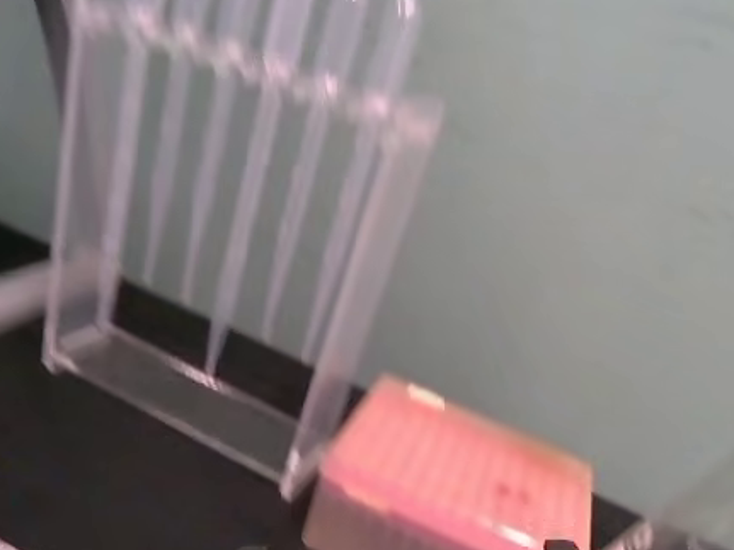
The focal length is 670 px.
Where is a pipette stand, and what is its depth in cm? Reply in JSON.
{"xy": [183, 394], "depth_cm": 36.9}
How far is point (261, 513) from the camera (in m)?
0.315
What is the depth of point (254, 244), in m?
0.757
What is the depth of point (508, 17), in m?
0.589
